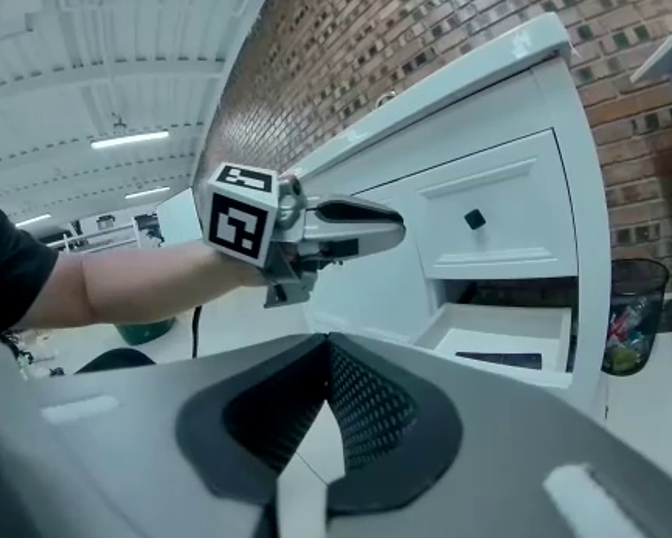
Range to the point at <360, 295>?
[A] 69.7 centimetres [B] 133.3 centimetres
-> A
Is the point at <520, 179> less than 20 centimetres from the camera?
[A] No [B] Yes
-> A
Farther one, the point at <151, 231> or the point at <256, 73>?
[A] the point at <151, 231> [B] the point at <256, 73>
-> A
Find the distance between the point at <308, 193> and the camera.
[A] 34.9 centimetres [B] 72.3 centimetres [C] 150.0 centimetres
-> B
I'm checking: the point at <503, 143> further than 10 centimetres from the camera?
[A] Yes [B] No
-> A
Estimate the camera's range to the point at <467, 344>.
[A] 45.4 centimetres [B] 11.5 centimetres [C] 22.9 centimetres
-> A
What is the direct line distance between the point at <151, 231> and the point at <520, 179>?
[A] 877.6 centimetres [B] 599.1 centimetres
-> B
